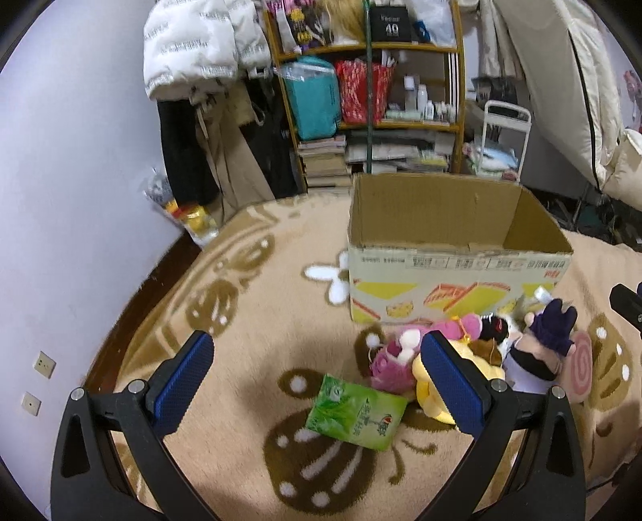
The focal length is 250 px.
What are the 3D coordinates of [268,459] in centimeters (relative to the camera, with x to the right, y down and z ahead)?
(-4.7, 18.9, 17.6)

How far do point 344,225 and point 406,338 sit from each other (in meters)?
0.24

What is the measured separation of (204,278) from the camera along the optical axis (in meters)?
0.39

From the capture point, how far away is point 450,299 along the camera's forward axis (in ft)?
0.72

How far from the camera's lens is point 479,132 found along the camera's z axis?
0.75m

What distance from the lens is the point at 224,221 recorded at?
1.05 meters

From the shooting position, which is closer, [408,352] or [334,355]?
[408,352]

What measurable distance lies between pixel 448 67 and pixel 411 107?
0.981ft

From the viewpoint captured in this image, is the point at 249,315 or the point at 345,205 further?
the point at 345,205

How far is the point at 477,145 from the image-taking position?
0.70m

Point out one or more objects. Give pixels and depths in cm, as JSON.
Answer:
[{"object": "green packet", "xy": [355, 413], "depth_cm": 17.2}, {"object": "open cardboard box", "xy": [450, 289], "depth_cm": 21.1}]

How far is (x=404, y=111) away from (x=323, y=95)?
0.34 metres

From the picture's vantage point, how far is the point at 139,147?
0.77 metres

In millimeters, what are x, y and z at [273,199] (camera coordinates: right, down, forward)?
(-197, -272, 1056)

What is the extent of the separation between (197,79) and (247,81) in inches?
16.03

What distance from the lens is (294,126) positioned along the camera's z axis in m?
0.87

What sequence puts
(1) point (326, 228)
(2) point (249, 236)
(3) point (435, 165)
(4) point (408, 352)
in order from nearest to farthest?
(4) point (408, 352), (1) point (326, 228), (2) point (249, 236), (3) point (435, 165)

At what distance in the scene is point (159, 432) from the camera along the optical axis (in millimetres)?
51
